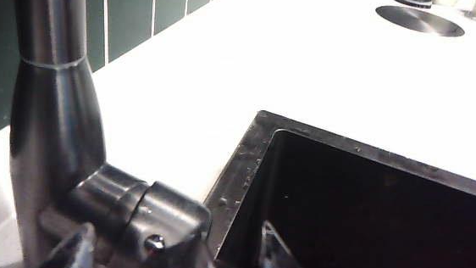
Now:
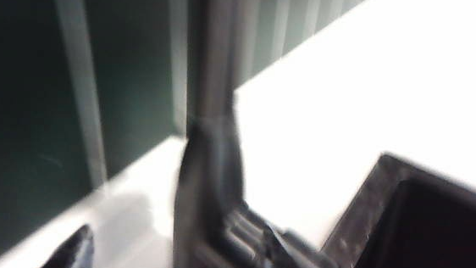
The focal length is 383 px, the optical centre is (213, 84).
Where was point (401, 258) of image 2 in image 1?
[281, 210]
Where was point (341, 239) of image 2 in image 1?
[220, 196]
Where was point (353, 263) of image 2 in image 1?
[233, 216]
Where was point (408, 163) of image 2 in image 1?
[282, 118]
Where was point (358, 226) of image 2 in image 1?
[237, 181]
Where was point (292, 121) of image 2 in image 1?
[172, 89]
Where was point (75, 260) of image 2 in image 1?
on the gripper
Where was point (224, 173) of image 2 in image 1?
[69, 124]
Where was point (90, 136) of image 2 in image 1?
out of view
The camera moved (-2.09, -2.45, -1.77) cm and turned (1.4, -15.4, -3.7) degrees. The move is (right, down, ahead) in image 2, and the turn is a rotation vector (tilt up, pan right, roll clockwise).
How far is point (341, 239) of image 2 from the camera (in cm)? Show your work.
In image 1: (220, 196)
Lens distortion: small
Without the rotation = (220, 196) rotated by (-1.4, 15.4, 3.7) degrees = (318, 215)
Disparity in y = 215 - 239 = -24 px
Pixels from centre = 215 - 84 = 131 px
Depth = (focal length * move down - pixels from centre * move ahead) / disparity = (383 * (-2.45) - 131 * (-1.77)) / (-24) = (-938.35 - (-231.87)) / (-24) = -706.48 / (-24) = 29.4 cm
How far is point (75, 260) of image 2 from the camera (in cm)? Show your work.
In image 1: it moves with the camera, so can't triangulate
Depth ≈ 8.3 cm
